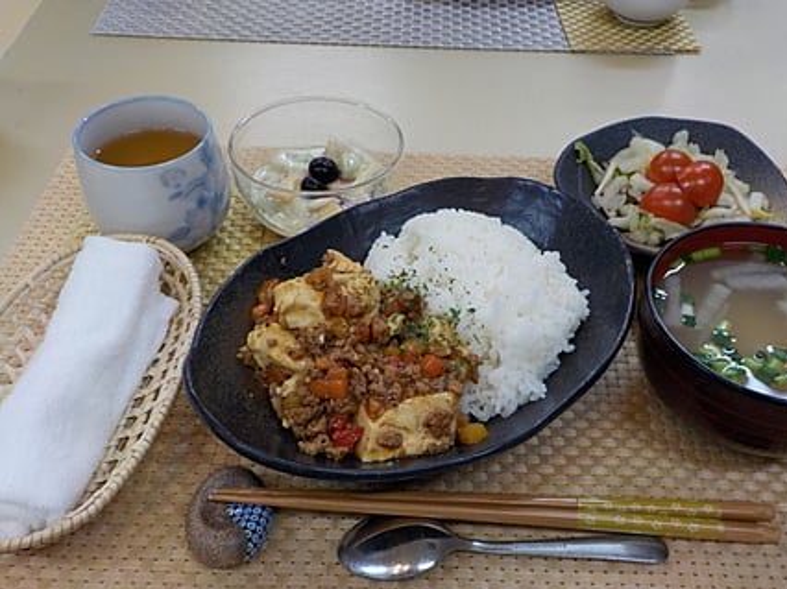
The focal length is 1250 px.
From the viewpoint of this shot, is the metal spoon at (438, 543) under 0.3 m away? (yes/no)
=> no
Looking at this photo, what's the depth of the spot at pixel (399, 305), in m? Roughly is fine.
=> 0.57
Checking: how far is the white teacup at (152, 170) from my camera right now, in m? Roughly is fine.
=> 0.59
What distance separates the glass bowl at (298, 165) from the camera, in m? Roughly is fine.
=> 0.68
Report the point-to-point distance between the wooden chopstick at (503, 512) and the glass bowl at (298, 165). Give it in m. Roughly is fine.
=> 0.25
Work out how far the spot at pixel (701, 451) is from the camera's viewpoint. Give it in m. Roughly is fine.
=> 0.56
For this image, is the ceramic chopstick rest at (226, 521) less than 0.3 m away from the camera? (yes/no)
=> no
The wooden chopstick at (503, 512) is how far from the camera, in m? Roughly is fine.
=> 0.52
